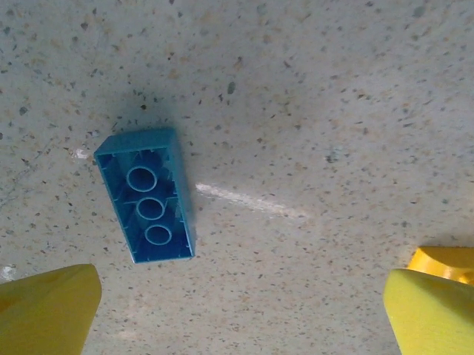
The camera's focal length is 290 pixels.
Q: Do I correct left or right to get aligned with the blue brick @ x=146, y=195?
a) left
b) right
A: a
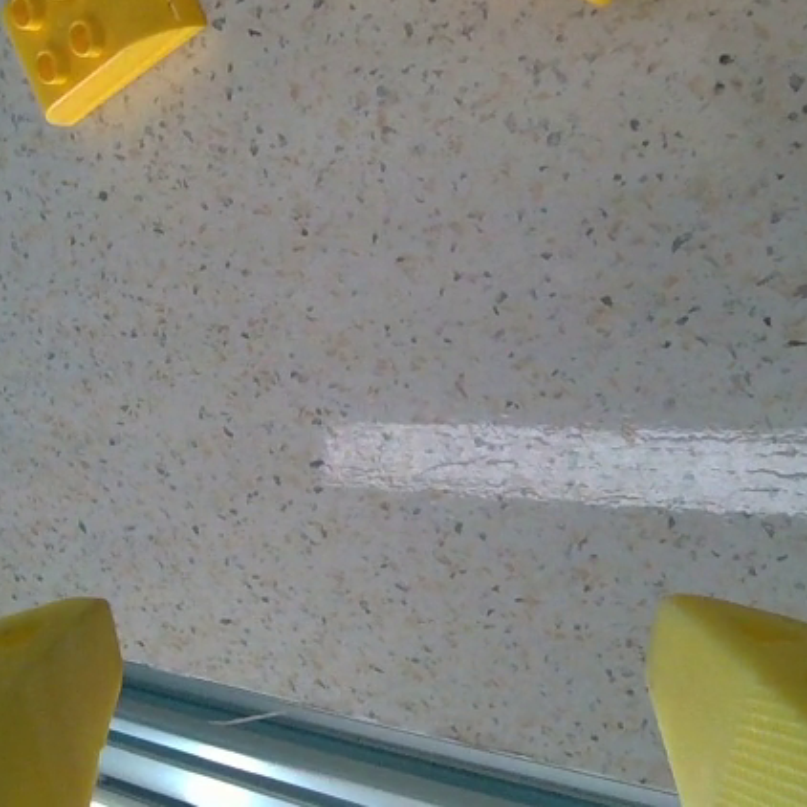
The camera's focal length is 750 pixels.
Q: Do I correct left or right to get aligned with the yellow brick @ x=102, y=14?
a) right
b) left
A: b
